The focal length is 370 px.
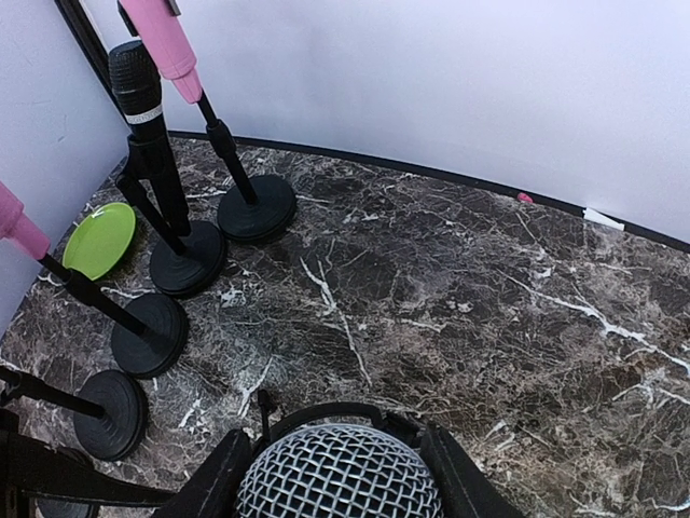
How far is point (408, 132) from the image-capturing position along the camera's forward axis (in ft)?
1.514

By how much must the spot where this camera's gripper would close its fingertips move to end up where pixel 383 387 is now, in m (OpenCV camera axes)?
(0.046, 0.071, 0.245)

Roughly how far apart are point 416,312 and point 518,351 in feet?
0.374

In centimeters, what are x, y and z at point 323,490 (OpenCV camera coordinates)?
(-0.2, 4.7, 6.5)

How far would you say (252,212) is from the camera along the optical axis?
45.8cm

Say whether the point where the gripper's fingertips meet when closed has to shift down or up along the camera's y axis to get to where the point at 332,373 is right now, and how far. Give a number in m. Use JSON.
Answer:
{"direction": "down", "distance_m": 0.061}

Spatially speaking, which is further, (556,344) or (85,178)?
(85,178)

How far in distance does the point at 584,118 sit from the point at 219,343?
48.2 cm

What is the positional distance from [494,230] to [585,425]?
0.801 ft

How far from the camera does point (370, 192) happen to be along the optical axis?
0.471 m

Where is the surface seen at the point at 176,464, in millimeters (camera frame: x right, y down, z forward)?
(-166, 214, 321)

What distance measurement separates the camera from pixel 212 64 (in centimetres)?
48.1

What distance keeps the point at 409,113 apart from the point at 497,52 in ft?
0.470

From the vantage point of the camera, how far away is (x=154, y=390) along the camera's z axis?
0.369 m

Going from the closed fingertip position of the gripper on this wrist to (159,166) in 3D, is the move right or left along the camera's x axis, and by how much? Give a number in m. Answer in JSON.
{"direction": "left", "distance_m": 0.172}

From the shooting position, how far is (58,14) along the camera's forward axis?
424 mm

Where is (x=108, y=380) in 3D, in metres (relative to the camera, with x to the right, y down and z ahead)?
(-0.267, 0.142, 0.363)

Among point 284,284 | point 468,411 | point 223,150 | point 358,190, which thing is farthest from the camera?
point 358,190

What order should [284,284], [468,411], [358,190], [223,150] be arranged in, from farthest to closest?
[358,190], [284,284], [223,150], [468,411]

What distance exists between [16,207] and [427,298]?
377mm

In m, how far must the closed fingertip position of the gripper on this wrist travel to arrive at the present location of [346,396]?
0.260

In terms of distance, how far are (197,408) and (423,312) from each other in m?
0.260

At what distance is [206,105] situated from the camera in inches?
13.03

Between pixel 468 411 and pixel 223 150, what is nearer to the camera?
pixel 468 411

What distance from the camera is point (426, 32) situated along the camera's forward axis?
0.333 meters

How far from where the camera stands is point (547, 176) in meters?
0.418

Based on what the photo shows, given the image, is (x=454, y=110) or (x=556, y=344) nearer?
(x=556, y=344)
